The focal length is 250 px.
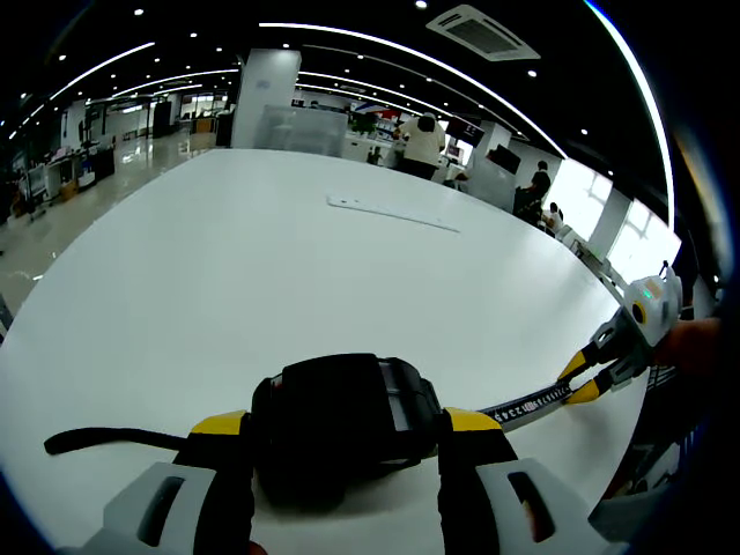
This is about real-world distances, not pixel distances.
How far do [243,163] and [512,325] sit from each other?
676 mm

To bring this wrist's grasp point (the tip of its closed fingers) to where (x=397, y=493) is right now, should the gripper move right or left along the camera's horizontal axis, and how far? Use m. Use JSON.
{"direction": "right", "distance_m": 0.022}

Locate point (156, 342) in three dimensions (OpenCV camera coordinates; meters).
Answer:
(-0.156, 0.039, 0.143)

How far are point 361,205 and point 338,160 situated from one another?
43.0 cm

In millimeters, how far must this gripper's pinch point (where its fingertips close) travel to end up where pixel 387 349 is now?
86

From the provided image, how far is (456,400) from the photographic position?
172 millimetres

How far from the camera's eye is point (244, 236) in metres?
0.274

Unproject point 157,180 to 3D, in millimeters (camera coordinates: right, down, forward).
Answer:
(-442, -251, 371)

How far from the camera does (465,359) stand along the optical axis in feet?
0.682

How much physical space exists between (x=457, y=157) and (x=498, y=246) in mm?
4980

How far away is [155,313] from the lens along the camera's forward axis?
0.160 meters

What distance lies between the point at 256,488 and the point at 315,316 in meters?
0.144

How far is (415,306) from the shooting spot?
0.248 m

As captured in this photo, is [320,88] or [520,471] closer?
[520,471]

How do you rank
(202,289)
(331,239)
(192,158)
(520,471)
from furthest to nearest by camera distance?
1. (192,158)
2. (331,239)
3. (202,289)
4. (520,471)

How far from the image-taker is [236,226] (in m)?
0.288

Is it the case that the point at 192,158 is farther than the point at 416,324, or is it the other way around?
the point at 192,158

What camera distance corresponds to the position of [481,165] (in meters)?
1.343

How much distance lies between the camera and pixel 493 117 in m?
4.282

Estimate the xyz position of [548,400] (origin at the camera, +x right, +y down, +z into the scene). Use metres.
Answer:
(0.191, 0.106, 0.169)

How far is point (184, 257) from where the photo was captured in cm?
22.1

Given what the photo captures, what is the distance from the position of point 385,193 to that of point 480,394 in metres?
0.481

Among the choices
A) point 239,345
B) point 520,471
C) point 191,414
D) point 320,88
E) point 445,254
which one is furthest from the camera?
point 320,88

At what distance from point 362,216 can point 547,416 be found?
0.384 meters

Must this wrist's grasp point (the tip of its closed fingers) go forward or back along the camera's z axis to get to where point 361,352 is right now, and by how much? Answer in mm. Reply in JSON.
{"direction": "forward", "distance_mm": 72}

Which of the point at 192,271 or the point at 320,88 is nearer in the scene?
the point at 192,271

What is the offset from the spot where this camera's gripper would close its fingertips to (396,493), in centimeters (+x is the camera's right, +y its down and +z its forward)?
(2.1, 6.3, -0.4)
